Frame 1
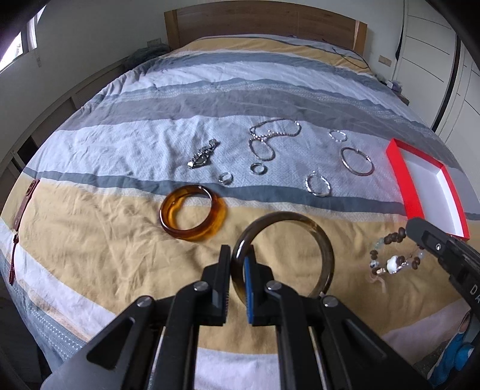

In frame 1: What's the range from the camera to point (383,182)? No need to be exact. Depth: 0.24 metres.
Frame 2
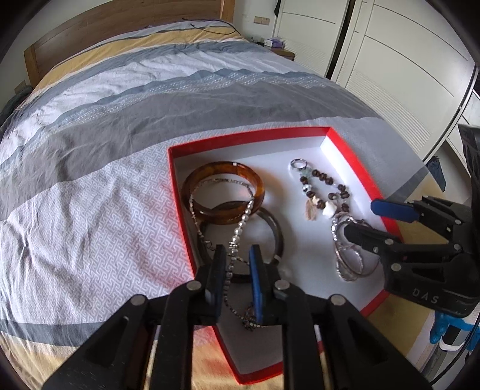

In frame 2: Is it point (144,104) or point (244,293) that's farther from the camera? Point (144,104), by depth.
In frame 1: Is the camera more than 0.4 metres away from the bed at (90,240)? no
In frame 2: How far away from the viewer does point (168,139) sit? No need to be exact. About 0.21 metres from the camera.
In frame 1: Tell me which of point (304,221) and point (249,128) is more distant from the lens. I'd go with point (249,128).
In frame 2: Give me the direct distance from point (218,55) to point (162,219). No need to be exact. Best guess: 0.66 metres.
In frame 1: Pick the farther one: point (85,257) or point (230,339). My answer is point (85,257).
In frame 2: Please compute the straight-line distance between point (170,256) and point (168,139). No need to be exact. 0.15 metres
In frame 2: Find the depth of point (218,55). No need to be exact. The camera is 0.52 metres from point (218,55).
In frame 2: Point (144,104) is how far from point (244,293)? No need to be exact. Roughly 0.33 metres.
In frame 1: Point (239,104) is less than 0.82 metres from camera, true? yes
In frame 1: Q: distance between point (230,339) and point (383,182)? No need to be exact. ~0.32 metres
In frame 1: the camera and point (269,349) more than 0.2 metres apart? no
